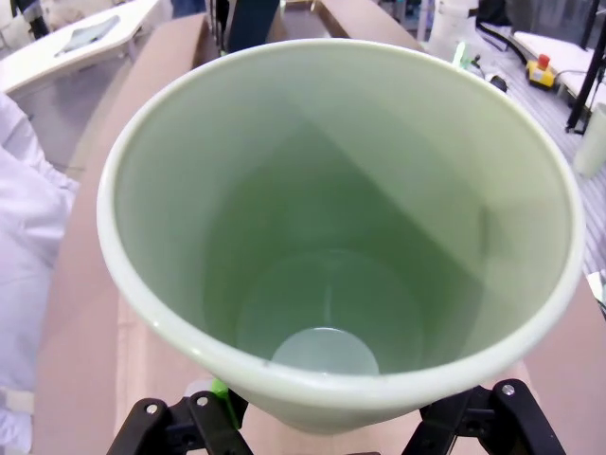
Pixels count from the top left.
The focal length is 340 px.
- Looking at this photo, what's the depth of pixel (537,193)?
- 8.4 cm
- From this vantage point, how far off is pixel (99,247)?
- 32.6 cm
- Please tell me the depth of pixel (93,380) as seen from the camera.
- 24.5 cm
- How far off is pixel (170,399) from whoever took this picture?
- 23.7 cm
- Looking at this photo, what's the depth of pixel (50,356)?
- 25.4 cm
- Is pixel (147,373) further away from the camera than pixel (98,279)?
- no
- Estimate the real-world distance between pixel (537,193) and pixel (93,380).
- 33.2 cm
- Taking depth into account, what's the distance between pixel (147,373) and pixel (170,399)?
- 3.3 cm
